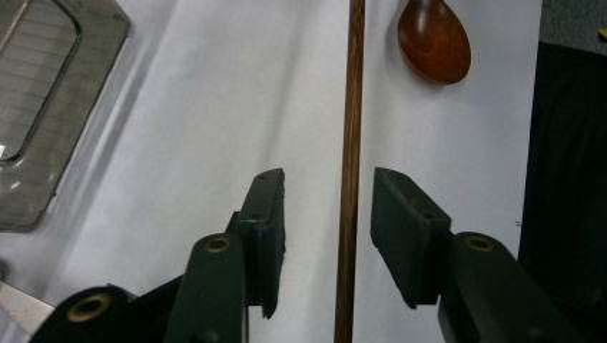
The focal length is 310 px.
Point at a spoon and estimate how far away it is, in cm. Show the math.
Pixel: (433, 39)
Edges: (400, 42), (468, 42)
Span in pixels = 468 - 400 = 68 px
True span ≈ 3.9 cm
Distance from the camera = focal length · true span / span in pixels = 310 · 3.9 / 68 = 17.8 cm
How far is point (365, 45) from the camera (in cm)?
20.1
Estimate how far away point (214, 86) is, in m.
0.197
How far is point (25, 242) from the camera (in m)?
0.176
